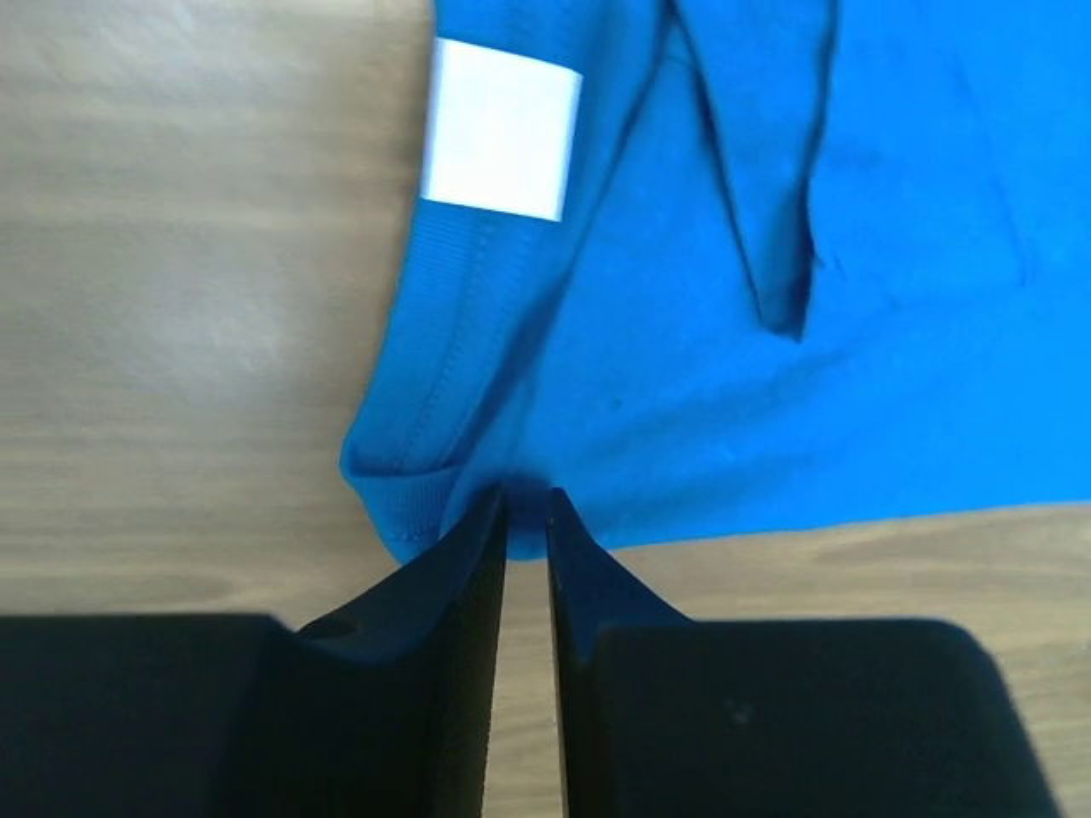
need width of the white label at pixel [502, 109]
1. 2.4 cm
2. 8.7 cm
3. 4.6 cm
1.
Which of the two, the cloth at pixel [802, 311] or the white label at pixel [502, 109], is further from the camera?
1. the white label
2. the cloth
2.
